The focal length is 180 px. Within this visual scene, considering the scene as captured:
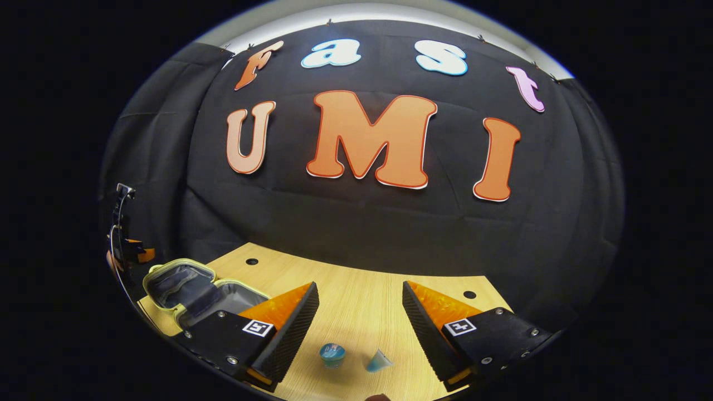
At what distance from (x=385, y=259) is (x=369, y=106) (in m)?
0.573

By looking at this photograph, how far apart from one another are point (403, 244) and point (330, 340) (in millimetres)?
407

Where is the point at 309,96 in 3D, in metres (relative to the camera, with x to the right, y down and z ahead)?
(-0.166, -0.417, 0.477)

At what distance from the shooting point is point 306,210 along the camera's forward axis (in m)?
0.589

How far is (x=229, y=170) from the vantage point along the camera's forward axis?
593mm

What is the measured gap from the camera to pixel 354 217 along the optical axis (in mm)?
566

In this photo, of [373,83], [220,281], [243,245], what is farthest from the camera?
[243,245]

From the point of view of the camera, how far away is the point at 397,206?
20.74 inches

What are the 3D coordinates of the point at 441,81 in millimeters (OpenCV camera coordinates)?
(261, -449, 387)

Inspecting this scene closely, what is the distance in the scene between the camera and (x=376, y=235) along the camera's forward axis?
1.894 ft

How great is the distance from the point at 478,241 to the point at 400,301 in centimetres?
35.2

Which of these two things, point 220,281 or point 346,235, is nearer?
point 220,281

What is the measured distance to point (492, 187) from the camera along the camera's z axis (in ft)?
1.467

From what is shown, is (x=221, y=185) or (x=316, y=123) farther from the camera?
(x=221, y=185)

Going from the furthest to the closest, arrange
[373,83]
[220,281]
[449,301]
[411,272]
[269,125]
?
[411,272] > [269,125] > [373,83] > [220,281] > [449,301]

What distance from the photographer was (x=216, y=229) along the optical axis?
690 millimetres

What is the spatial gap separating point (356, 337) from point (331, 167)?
0.545 meters

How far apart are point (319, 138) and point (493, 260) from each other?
0.808 m

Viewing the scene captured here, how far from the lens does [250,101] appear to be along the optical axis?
0.514m

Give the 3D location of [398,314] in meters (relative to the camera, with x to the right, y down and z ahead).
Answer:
(0.116, 0.366, 0.430)

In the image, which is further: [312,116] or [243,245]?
[243,245]

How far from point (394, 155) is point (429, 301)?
442 mm

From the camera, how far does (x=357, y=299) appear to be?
49.6cm
